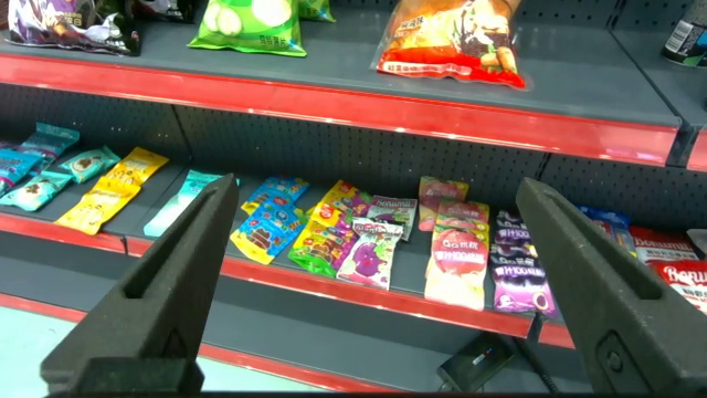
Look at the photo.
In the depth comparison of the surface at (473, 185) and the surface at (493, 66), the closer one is the surface at (493, 66).
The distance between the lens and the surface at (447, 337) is 101.7 centimetres.
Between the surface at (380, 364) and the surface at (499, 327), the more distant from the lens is the surface at (380, 364).
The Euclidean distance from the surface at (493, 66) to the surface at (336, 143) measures 47.3 centimetres.
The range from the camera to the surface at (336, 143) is 85.5 centimetres.
